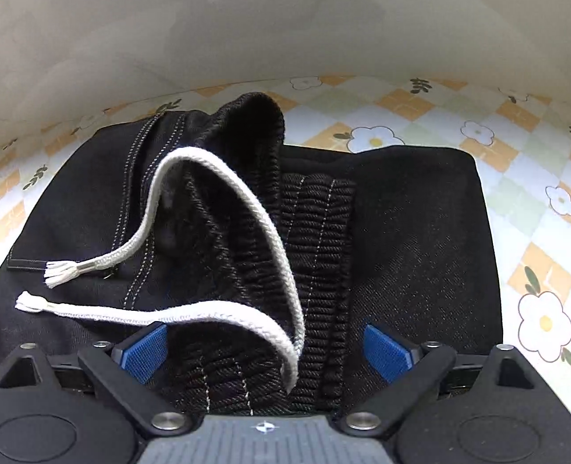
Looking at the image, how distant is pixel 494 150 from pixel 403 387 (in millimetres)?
298

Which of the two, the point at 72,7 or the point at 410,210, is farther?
the point at 72,7

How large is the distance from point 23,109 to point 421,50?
616 mm

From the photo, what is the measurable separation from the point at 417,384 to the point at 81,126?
0.512 meters

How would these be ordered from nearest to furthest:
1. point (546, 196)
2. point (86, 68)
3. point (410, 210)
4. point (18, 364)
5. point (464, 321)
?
1. point (18, 364)
2. point (464, 321)
3. point (410, 210)
4. point (546, 196)
5. point (86, 68)

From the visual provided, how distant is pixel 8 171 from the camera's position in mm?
389

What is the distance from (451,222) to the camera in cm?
19.4

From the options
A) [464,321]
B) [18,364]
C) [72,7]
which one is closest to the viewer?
[18,364]

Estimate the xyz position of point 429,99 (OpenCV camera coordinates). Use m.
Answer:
(0.164, -0.149, 0.332)

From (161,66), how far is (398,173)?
33.7 centimetres

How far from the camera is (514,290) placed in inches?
7.50

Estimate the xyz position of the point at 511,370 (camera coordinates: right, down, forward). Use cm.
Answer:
(6.3, 3.7, 7.1)

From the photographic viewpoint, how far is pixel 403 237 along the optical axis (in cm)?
19.6

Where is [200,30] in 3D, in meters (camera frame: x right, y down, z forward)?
(-0.096, -0.240, 0.336)

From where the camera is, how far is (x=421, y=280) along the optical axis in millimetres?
181

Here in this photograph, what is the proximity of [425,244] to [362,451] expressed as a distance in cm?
16.3

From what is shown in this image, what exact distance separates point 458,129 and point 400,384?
0.305 metres

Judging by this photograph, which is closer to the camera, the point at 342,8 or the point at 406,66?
the point at 342,8

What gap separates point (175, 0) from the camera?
300mm

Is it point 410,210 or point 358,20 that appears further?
point 358,20

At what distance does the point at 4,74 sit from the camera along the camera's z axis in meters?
0.352

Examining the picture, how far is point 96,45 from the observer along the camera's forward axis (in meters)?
0.347

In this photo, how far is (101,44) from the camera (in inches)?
13.62
